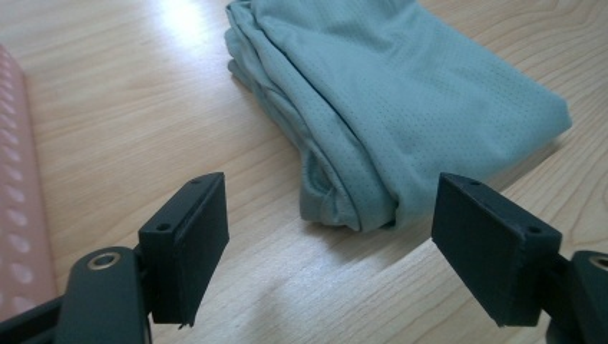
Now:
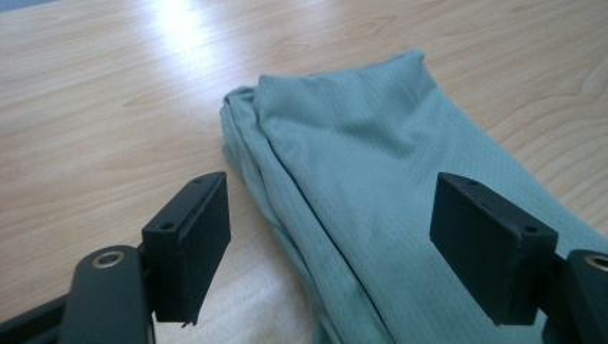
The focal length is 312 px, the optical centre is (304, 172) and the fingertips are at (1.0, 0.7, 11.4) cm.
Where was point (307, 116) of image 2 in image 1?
[297, 18]
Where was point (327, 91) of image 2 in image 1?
[315, 0]
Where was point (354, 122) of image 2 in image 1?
[338, 23]
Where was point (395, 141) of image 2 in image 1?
[374, 38]
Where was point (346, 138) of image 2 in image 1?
[331, 36]
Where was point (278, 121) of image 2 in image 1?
[272, 18]
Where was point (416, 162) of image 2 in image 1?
[393, 54]
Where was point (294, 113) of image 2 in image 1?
[286, 15]
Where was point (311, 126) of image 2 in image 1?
[301, 26]
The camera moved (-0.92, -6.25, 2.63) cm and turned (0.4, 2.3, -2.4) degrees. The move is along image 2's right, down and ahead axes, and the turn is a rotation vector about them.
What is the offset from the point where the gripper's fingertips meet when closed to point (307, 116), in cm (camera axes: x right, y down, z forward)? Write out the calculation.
Match in image 1: (297, 18)
Lens distortion: small
With the camera's turn undone = (297, 18) rotated by (-0.4, -2.3, 2.4) degrees = (291, 20)
Shift in y = 20 - 116 = -96 px
Pixels from centre = 20 - 172 = -152 px
Depth = (focal length * move down - pixels from centre * move ahead) / shift = (312 * (-6.25) - (-152) * 2.63) / (-96) = (-1950 - (-399.76)) / (-96) = -1550.24 / (-96) = 16.1 cm
Right of the camera = (x - centre x) * depth / focal length = (307 - 304) * 16.1 / 312 = 0.2 cm
Down from the camera = (y - centre y) * depth / focal length = (116 - 172) * 16.1 / 312 = -2.9 cm
From the fingertips = (right, down, depth) - fingertips = (0.2, -2.9, 16.1) - (1.0, 0.7, 11.4) = (-0.8, -3.6, 4.7) cm
Is that point where the fingertips would close? no
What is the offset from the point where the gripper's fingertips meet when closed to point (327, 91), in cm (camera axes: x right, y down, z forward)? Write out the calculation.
Match in image 1: (315, 0)
Lens distortion: small
With the camera's turn undone = (315, 0) rotated by (-0.4, -2.3, 2.4) degrees = (310, 3)
Shift in y = 3 - 91 = -88 px
Pixels from centre = 3 - 172 = -169 px
Depth = (focal length * move down - pixels from centre * move ahead) / shift = (312 * (-6.25) - (-169) * 2.63) / (-88) = (-1950 - (-444.47)) / (-88) = -1505.53 / (-88) = 17.1 cm
Right of the camera = (x - centre x) * depth / focal length = (327 - 304) * 17.1 / 312 = 1.3 cm
Down from the camera = (y - centre y) * depth / focal length = (91 - 172) * 17.1 / 312 = -4.4 cm
From the fingertips = (right, down, depth) - fingertips = (1.3, -4.4, 17.1) - (1.0, 0.7, 11.4) = (0.3, -5.1, 5.7) cm
Is that point where the fingertips would close? no
